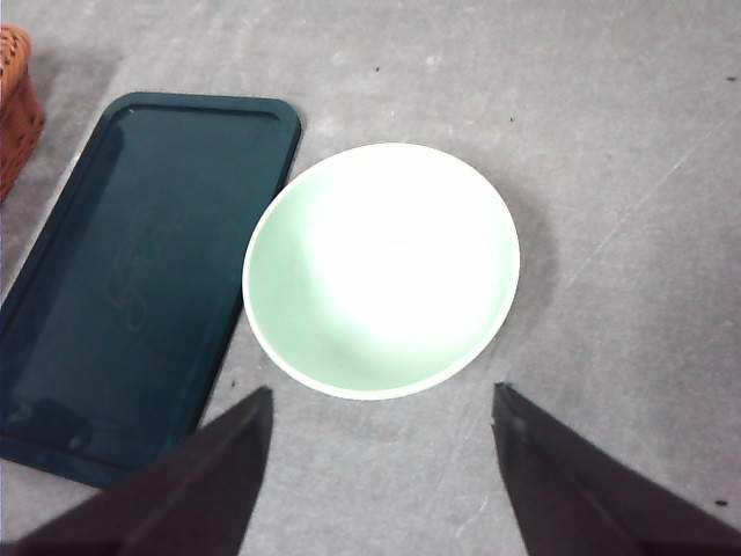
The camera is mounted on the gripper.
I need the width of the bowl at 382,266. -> approx. 139 millimetres
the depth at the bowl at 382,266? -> approx. 316 millimetres
